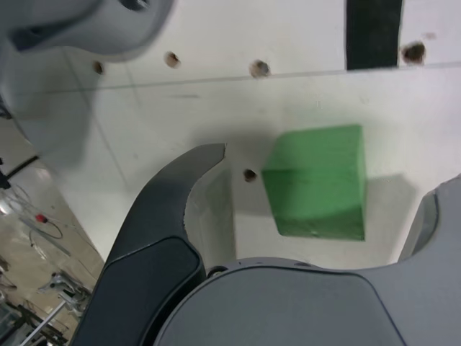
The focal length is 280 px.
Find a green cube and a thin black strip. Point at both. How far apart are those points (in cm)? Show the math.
Green cube: pixel (318, 180), depth: about 11.7 cm
Thin black strip: pixel (373, 32), depth: about 11.4 cm
Gap across the image: about 6.5 cm
Depth gap = 11.7 - 11.4 = 0.3 cm
Straight-line distance = sqrt(gap across the image^2 + depth gap^2) = sqrt(6.5^2 + 0.3^2) = 6.5 cm
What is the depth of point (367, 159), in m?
0.15
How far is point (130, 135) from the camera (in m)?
0.21
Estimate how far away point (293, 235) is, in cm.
14.2
